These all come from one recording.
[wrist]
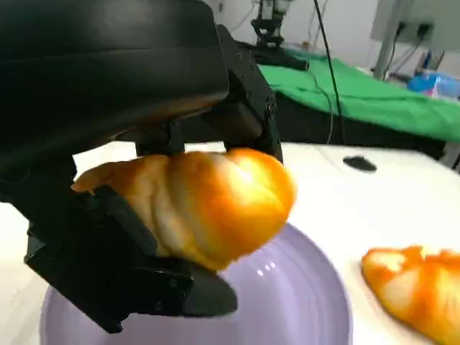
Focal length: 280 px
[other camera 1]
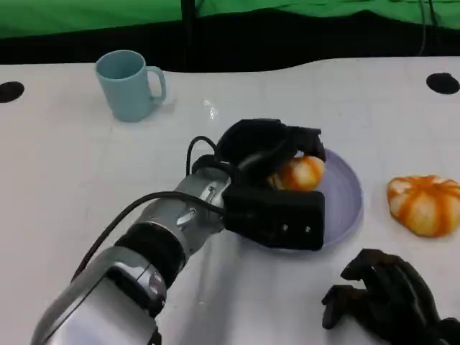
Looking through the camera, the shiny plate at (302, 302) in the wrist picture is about 21.1 cm away.
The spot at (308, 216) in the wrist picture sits 32.5 cm from the camera.
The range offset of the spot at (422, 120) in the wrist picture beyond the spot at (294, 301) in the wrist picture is 31.8 cm.
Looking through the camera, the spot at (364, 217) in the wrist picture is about 33.8 cm away.
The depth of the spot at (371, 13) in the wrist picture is 140.6 cm.
